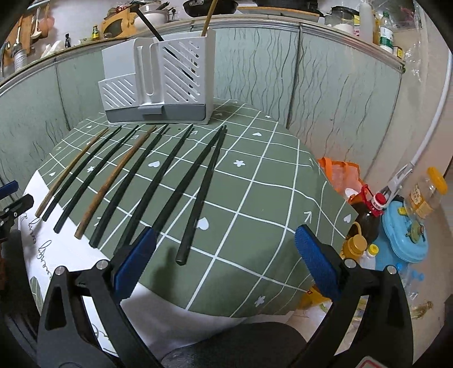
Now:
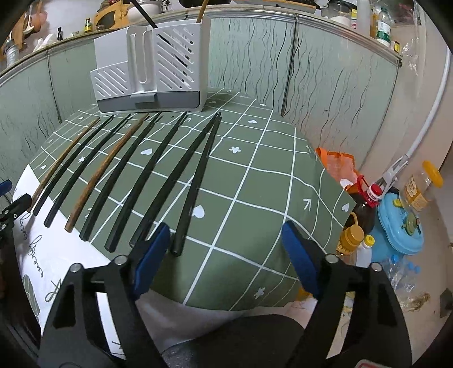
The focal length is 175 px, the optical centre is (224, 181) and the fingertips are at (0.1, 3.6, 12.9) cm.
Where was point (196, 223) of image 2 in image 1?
[200, 234]
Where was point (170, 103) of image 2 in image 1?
[177, 115]
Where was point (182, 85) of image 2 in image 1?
[189, 98]
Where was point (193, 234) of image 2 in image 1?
[197, 245]
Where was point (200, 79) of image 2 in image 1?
[205, 92]
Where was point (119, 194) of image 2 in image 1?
[127, 204]
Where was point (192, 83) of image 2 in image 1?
[198, 96]
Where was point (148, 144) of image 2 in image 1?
[155, 157]
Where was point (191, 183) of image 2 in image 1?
[196, 196]
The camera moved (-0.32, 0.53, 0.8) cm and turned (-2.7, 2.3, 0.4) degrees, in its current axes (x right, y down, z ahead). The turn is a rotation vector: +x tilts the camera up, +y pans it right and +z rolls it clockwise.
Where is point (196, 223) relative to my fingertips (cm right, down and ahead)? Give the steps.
Same point in image 1: (200, 234)
Lens distortion: small
Without the rotation = (200, 234) rotated by (2.7, -2.3, -0.4) degrees = (194, 226)
Shift in y = 226 - 223 = 3 px, too small to triangulate
Depth by eye ≈ 13.5 cm
Right of the camera ≈ -2.2 cm
Down from the camera ≈ 3.4 cm
From the fingertips = (right, down, depth) - fingertips = (-2.2, 3.4, 13.5) - (0.1, 3.6, 12.9) = (-2.3, -0.2, 0.6) cm
Between the fingers? maybe
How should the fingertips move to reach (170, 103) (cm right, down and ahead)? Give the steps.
Same point in image 1: (177, 115)
Lens distortion: too large to triangulate
Depth by eye ≈ 28.0 cm
Right of the camera ≈ -9.8 cm
Down from the camera ≈ -14.0 cm
From the fingertips = (right, down, depth) - fingertips = (-9.8, -14.0, 28.0) - (0.1, 3.6, 12.9) = (-9.9, -17.6, 15.1) cm
Between the fingers? no
